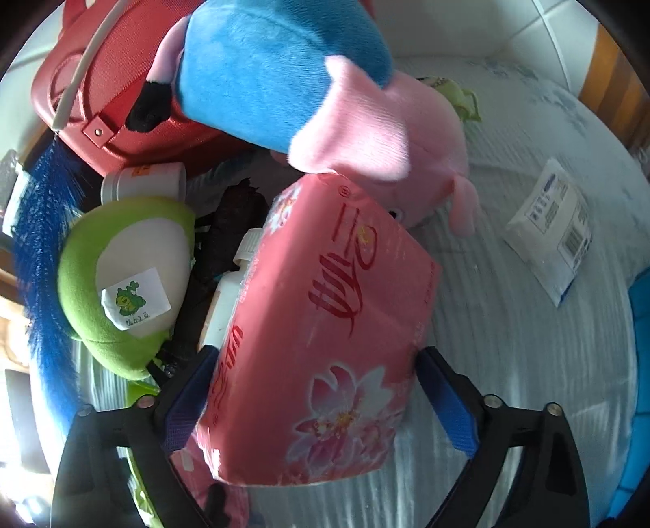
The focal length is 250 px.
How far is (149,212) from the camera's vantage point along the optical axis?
0.407ft

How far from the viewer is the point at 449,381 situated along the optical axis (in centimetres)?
7.9

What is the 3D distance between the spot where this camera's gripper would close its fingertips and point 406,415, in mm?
71

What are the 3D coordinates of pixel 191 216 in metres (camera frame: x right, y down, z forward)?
(-0.094, -0.045, 0.163)

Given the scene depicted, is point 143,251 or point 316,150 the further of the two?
point 143,251

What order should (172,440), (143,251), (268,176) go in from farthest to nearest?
(268,176), (143,251), (172,440)

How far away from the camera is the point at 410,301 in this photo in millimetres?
106

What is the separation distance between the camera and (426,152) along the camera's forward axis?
3.64 inches

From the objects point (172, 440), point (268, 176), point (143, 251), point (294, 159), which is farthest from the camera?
point (268, 176)

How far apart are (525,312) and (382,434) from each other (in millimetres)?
126

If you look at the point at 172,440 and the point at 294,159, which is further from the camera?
the point at 294,159

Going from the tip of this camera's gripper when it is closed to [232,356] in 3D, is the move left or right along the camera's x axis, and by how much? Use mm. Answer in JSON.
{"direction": "left", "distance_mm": 28}

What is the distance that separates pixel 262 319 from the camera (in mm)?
70

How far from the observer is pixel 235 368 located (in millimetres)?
68

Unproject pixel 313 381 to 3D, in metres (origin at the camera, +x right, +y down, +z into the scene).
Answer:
(-0.002, 0.033, 0.076)

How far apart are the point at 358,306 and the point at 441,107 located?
11.2 centimetres

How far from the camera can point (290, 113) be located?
84 mm

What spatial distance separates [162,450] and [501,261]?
0.205 metres

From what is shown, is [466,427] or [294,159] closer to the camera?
[466,427]

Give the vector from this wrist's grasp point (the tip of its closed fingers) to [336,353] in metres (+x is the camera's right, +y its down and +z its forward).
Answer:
(0.005, -0.011, -0.048)

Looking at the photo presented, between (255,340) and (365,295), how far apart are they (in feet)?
0.136

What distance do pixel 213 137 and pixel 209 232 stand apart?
0.089m

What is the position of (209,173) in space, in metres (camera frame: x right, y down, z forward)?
(-0.119, -0.112, 0.235)

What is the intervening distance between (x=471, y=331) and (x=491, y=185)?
0.122 metres

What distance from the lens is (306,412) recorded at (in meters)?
0.074

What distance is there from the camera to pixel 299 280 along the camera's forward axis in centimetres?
7.4

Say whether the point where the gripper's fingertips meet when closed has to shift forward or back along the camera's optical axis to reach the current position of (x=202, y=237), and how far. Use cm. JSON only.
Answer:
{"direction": "forward", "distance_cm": 3.8}
